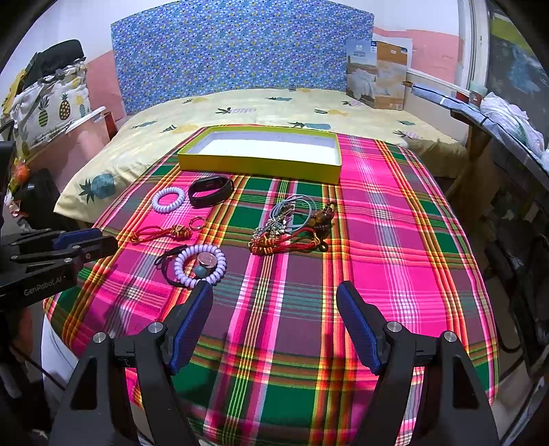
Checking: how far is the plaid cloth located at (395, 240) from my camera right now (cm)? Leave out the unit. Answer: 23.3
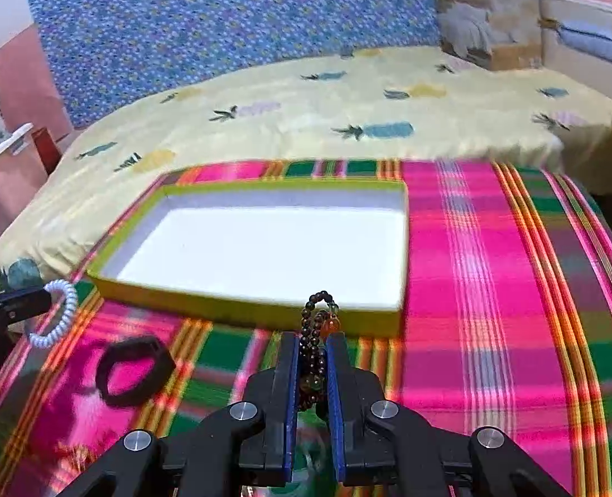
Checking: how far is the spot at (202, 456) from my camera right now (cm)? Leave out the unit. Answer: 5.7
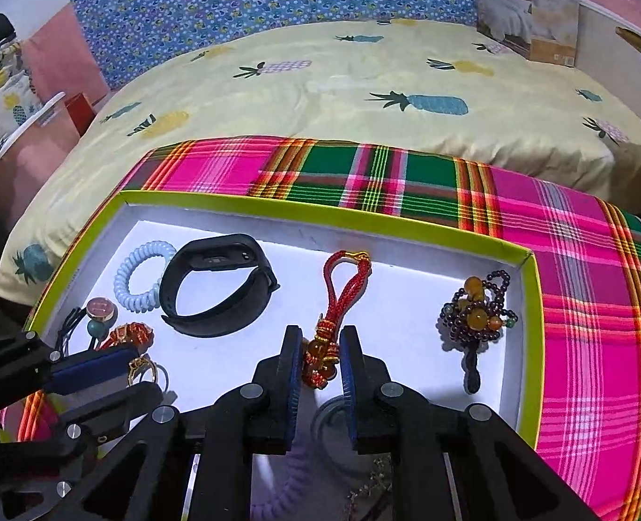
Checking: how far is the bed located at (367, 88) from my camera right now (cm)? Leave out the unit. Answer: 46.3
